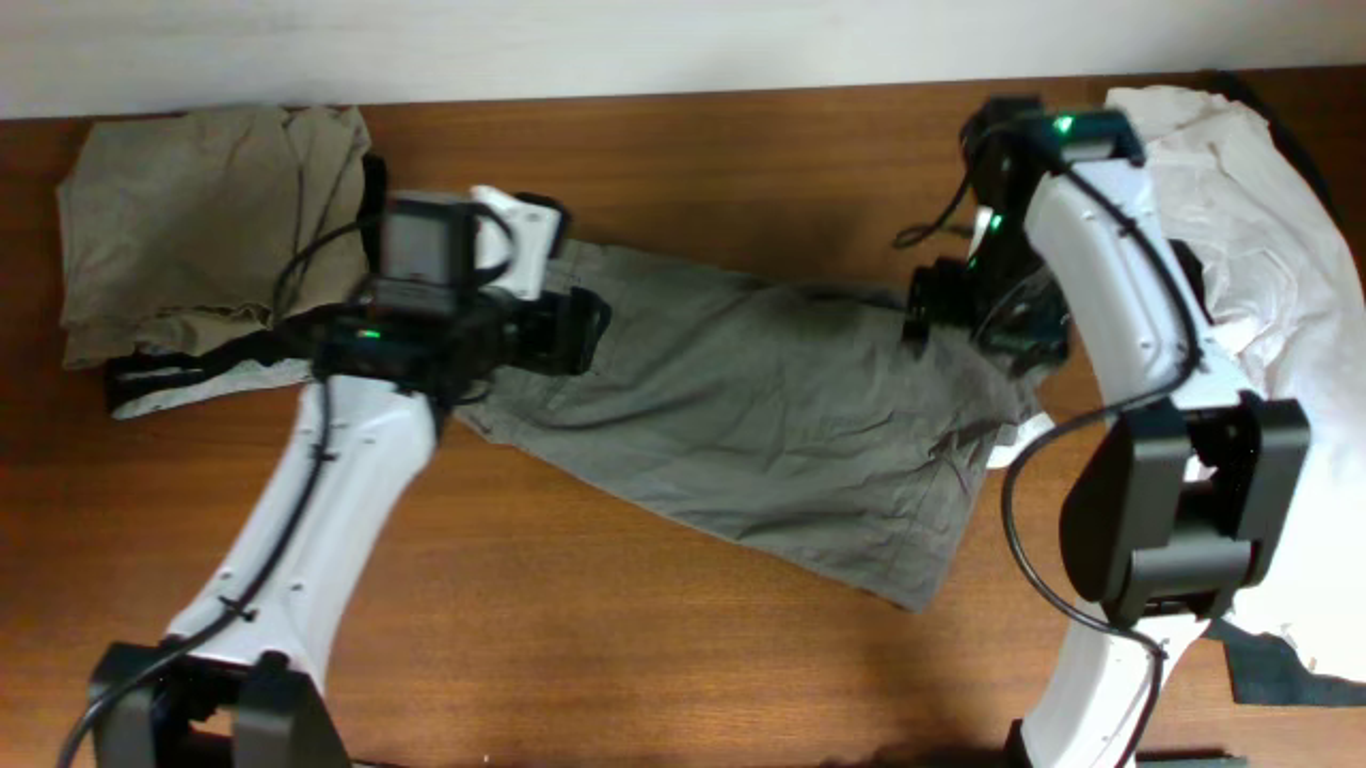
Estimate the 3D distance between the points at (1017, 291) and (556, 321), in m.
0.342
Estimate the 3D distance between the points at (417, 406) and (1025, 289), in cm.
44.2
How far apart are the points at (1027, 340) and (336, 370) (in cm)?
50.8
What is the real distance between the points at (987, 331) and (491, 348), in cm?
37.9
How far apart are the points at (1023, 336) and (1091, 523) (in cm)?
25.3
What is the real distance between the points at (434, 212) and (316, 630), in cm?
26.3
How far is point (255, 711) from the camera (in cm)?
40.9
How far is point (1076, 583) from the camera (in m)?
0.560
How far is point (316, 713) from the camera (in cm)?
43.1
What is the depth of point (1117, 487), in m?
0.501
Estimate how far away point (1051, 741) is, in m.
0.662
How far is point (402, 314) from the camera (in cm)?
61.8
